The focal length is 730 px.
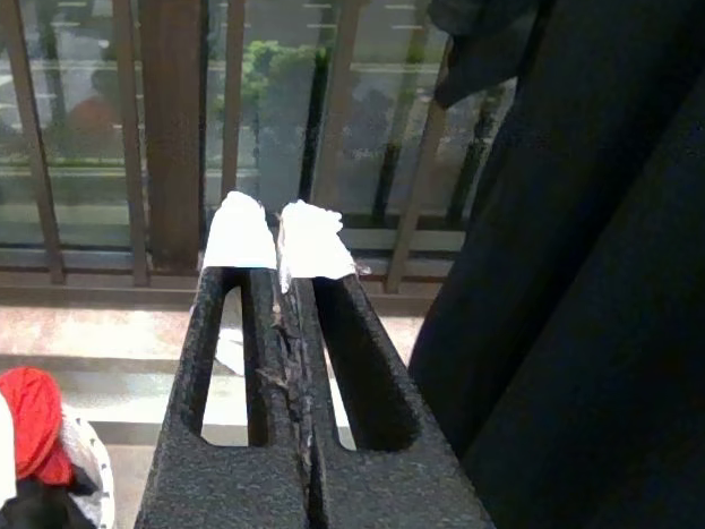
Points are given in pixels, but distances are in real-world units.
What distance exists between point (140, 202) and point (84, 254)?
0.499 feet

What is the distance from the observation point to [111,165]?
0.973 metres

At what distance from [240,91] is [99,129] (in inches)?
7.89

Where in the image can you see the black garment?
(615, 293)

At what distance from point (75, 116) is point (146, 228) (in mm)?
202

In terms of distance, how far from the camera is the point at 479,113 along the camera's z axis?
97.9cm

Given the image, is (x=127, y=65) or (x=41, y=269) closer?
(x=127, y=65)

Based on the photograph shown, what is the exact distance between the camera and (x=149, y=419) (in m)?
1.201

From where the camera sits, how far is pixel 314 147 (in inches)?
38.76

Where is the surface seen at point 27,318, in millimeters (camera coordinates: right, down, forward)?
(-501, 84, 1073)

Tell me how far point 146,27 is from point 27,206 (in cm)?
35.9

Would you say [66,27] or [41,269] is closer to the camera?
[66,27]

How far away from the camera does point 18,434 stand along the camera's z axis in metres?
0.854

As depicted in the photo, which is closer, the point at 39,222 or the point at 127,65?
the point at 127,65

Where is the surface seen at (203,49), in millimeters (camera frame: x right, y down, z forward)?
(-179, -258, 858)

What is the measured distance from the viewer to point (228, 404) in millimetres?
1204

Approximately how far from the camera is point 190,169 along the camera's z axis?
3.208ft

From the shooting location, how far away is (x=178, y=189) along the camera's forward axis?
0.999m
